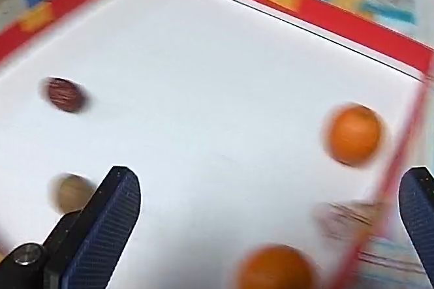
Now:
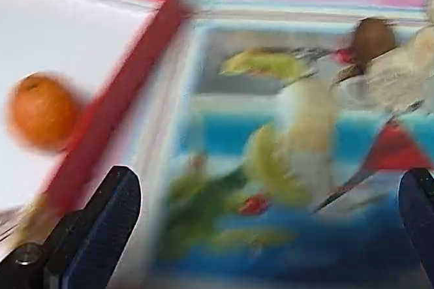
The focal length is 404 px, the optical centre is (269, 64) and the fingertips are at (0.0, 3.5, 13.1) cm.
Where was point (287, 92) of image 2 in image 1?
out of view
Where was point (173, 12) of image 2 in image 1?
[426, 77]
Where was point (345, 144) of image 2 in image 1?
out of view
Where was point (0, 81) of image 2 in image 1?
[281, 102]
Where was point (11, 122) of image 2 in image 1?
[329, 139]
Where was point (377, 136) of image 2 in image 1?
out of view
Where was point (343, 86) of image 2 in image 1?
out of view
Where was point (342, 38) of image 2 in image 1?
out of view
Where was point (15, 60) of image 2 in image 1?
[292, 86]
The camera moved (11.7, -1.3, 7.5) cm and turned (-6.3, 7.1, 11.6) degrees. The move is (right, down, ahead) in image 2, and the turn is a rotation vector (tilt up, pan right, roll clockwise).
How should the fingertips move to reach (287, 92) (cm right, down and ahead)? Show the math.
Match in image 1: out of view, so can't triangulate
Estimated depth ≈ 17.7 cm
Right of the camera = (x − centre x) × depth ÷ focal length = (287 − 269) × 17.7 ÷ 404 = 0.8 cm
Down from the camera = (y − centre y) × depth ÷ focal length = (92 − 64) × 17.7 ÷ 404 = 1.2 cm
From the fingertips = (right, down, depth) − fingertips = (0.8, 1.2, 17.7) − (0.0, 3.5, 13.1) = (0.8, -2.3, 4.6) cm
Is that point where the fingertips would close? no
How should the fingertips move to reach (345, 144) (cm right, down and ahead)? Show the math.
Match in image 1: out of view, so can't triangulate
Estimated depth ≈ 15.9 cm
Right of the camera ≈ 3.1 cm
Down from the camera ≈ 3.3 cm
From the fingertips = (right, down, depth) − fingertips = (3.1, 3.3, 15.9) − (0.0, 3.5, 13.1) = (3.1, -0.2, 2.8) cm
Is that point where the fingertips would close? no
